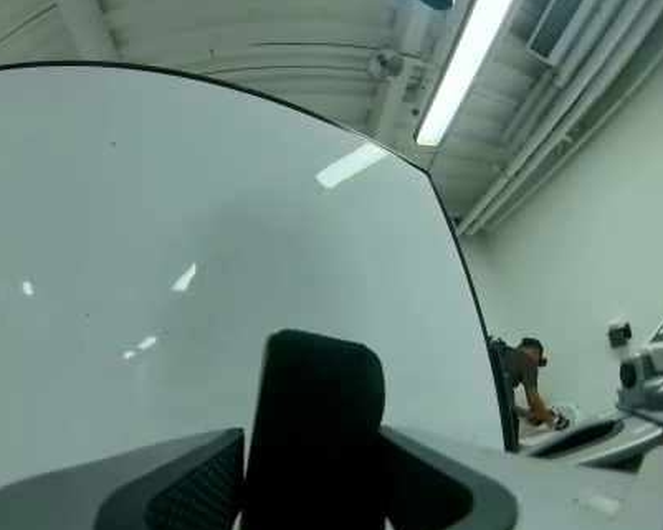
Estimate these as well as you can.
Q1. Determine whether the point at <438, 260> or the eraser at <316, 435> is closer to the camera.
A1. the eraser at <316, 435>

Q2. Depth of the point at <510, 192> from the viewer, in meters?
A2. 1.851 meters

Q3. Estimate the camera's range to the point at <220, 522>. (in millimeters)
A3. 50 millimeters

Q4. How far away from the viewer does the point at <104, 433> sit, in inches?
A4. 5.0 inches

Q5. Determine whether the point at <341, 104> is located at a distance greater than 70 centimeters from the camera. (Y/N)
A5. Y

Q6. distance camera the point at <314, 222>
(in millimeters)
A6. 366 millimeters

